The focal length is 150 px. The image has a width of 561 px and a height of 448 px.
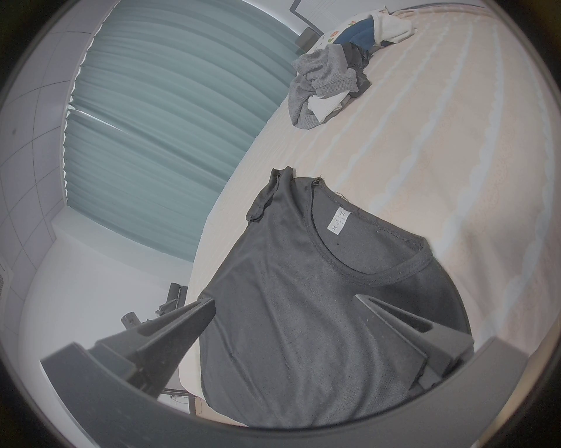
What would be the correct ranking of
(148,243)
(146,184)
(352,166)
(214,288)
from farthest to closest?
(148,243) > (146,184) > (214,288) > (352,166)

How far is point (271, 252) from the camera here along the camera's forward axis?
10.48 inches

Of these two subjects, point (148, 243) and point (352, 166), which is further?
point (148, 243)

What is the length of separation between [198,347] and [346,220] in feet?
2.005

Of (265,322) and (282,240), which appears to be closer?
(265,322)

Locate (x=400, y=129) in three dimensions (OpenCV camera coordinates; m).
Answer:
(0.158, -0.123, 0.144)

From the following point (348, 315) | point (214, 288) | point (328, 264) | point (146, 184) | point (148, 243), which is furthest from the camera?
point (148, 243)

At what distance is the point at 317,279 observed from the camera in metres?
0.171

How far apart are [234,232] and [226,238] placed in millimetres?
89

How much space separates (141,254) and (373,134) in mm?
2913

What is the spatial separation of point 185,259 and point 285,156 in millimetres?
2659

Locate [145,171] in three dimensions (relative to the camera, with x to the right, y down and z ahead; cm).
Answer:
(-154.5, -61.0, 131.8)

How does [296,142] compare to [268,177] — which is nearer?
[296,142]

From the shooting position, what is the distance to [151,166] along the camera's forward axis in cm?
130.8

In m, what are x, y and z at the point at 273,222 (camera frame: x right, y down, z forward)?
(-0.012, -0.003, 0.295)

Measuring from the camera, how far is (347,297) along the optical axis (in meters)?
0.131

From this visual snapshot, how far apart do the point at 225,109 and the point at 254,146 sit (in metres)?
0.673

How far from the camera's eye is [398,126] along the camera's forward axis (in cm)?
14.7

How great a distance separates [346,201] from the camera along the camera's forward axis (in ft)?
0.587

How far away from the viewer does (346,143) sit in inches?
8.77

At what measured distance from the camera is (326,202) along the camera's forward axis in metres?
0.208

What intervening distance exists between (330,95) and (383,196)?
0.261 meters

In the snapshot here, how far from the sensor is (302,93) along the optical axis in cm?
31.9
